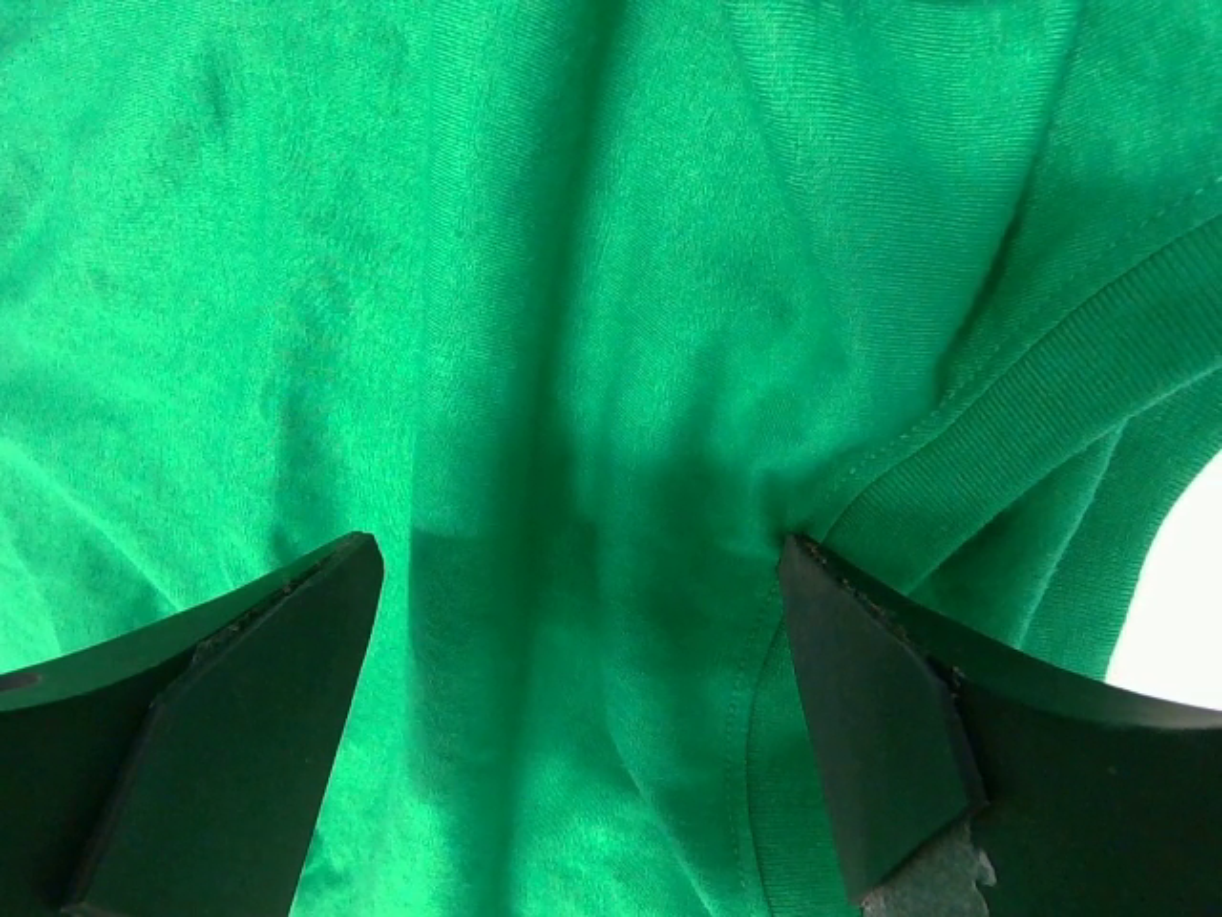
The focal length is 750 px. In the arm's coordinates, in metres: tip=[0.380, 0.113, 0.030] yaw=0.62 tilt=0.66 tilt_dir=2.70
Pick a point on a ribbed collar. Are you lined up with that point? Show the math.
Ribbed collar: at (1032, 440)
Going straight down, the gripper lands at: (581, 551)
Gap right in the picture ~ 0.075 m
Gap up in the picture ~ 0.033 m
Picture right, in the arm's axes = (cos(yaw), sin(yaw)) = (cos(0.62), sin(0.62)) = (0.814, 0.581)
Picture up, in the arm's axes = (-sin(yaw), cos(yaw)) = (-0.581, 0.814)
Move = gap right * picture right + gap up * picture up = 0.075 * (0.814, 0.581) + 0.033 * (-0.581, 0.814) = (0.042, 0.070) m
Goal = tip + move = (0.380, 0.113) + (0.042, 0.070) = (0.422, 0.183) m
Distance to move = sqrt(0.042**2 + 0.070**2) = 0.082 m
Lined up (within 0.02 m)? 0.082 >= 0.02, so no
